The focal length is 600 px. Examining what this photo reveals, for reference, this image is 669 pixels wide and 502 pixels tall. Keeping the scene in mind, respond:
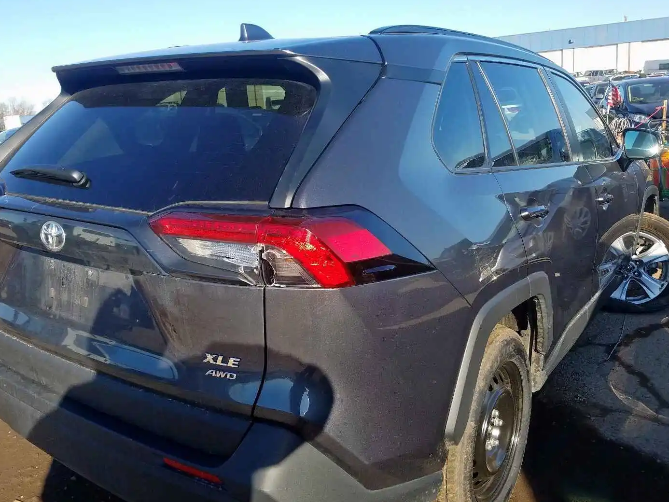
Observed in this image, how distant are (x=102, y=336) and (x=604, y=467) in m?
2.34

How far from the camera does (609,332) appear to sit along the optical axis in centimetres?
444

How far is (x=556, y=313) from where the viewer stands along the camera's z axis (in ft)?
9.50

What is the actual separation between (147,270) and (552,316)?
1.94 m

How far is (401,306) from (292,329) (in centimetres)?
34

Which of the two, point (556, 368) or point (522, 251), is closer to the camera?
point (522, 251)

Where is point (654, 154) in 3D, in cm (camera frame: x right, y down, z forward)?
(203, -61, 388)

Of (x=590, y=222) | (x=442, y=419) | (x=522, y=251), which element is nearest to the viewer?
(x=442, y=419)

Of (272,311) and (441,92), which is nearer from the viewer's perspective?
(272,311)

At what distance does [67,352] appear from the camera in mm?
1974

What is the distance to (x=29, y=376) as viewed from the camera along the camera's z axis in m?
2.11

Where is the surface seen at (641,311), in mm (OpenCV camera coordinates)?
(2344, 459, 4651)

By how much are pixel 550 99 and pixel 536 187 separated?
860 mm

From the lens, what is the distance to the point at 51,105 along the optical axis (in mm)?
2566

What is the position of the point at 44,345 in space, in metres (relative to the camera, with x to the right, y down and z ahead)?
(-1.00, 0.33, 2.05)

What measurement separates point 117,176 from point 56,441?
3.00ft

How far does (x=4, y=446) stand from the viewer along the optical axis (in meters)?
3.10

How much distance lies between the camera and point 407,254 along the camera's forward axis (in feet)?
5.77

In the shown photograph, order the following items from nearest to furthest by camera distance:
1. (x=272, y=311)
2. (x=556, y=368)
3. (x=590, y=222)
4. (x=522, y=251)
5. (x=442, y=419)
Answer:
(x=272, y=311)
(x=442, y=419)
(x=522, y=251)
(x=590, y=222)
(x=556, y=368)

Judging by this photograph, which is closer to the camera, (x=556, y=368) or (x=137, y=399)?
(x=137, y=399)

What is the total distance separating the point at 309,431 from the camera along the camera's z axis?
1.59 meters

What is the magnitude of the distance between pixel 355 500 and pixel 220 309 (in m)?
0.66

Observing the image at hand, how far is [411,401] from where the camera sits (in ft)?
5.84
